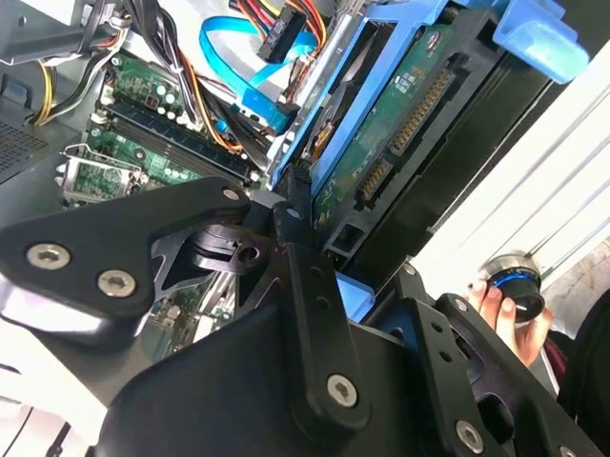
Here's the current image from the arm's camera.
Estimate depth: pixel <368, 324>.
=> 0.117 m
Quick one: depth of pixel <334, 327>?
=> 0.075 m
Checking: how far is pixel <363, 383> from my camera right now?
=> 0.066 m
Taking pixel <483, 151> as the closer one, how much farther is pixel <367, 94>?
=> 0.031 m
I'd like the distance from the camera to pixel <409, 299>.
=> 0.104 m
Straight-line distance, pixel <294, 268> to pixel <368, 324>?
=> 0.043 m
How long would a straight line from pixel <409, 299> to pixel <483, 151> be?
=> 0.044 m
